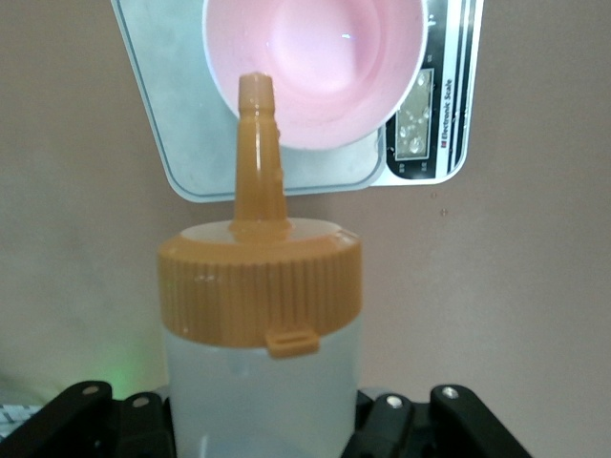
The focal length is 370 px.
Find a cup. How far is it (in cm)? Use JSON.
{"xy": [329, 52], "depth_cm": 20.2}
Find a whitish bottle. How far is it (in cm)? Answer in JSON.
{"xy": [258, 382], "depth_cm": 7.6}
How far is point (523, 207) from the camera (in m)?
0.272
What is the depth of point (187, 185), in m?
0.252
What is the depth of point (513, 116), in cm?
24.3
